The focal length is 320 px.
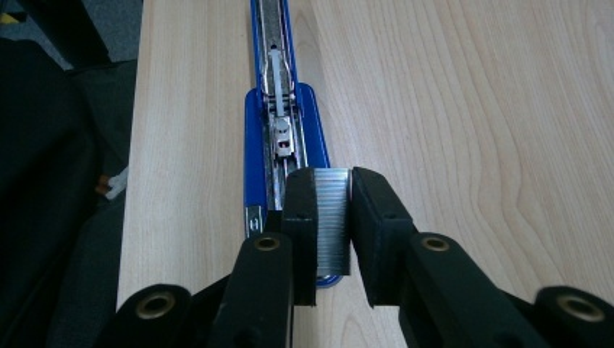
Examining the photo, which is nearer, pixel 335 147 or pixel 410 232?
pixel 410 232

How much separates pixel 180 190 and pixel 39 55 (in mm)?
239

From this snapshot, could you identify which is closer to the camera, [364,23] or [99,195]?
[364,23]

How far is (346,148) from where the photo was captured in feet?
0.695

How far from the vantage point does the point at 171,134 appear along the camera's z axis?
0.217 metres

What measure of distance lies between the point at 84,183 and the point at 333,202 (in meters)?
0.257

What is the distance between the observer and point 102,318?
0.227 m

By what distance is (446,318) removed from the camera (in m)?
0.053

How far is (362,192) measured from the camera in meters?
0.089

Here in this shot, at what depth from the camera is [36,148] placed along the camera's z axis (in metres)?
0.244

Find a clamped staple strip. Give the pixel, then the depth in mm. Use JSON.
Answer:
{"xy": [333, 221], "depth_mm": 99}

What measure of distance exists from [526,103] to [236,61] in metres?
0.212

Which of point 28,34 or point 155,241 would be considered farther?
point 28,34

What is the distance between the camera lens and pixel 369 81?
0.229 m

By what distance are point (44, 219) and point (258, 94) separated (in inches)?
7.70

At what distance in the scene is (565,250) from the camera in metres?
0.188

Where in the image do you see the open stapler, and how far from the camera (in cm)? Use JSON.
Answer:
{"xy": [280, 137], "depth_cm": 18.1}

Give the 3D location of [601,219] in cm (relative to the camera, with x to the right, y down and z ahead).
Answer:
(18.4, 2.8, 19.4)

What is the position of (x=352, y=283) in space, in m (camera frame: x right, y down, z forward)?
(0.028, 0.064, 0.184)
